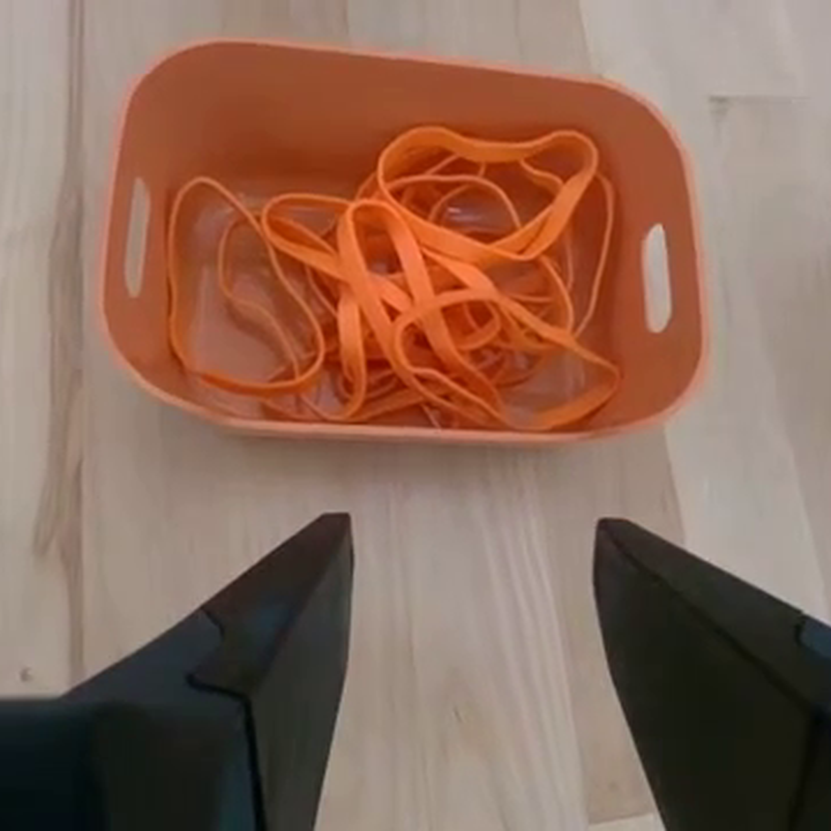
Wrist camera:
- sideways offset of the orange basket near x=405, y=243 from fingertips: left by 1.1 cm
- TCP advance needed to reach the orange basket near x=405, y=243: 12.3 cm
